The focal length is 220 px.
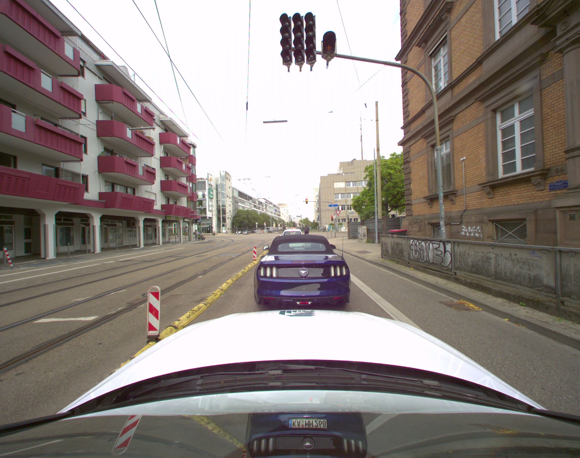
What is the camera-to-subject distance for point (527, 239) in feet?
19.8

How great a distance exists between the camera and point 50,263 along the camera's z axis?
12.3m

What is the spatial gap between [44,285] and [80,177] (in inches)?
530

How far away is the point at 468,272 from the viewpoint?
195 inches

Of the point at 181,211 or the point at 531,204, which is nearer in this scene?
the point at 531,204

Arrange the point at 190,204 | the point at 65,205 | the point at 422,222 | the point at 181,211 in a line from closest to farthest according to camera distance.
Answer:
1. the point at 422,222
2. the point at 65,205
3. the point at 181,211
4. the point at 190,204

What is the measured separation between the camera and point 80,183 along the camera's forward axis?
14.1m

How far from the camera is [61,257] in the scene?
547 inches

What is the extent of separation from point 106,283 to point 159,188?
21624 millimetres

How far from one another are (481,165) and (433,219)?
286cm

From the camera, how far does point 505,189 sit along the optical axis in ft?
22.4

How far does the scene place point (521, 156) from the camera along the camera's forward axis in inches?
259

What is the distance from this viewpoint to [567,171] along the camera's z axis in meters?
4.98

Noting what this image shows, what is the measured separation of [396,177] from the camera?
24117mm

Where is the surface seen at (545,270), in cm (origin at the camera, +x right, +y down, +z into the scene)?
(403, 67, 347)

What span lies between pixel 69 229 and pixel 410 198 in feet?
85.2

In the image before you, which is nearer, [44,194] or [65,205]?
[44,194]

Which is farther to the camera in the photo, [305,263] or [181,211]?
[181,211]

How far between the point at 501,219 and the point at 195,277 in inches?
388

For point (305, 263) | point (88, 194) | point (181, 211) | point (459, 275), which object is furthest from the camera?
point (181, 211)

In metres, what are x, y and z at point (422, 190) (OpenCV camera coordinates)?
(6.52, -1.87, 10.99)

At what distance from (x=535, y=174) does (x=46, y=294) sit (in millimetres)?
13341

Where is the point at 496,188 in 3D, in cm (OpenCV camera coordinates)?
(665, -126, 713)
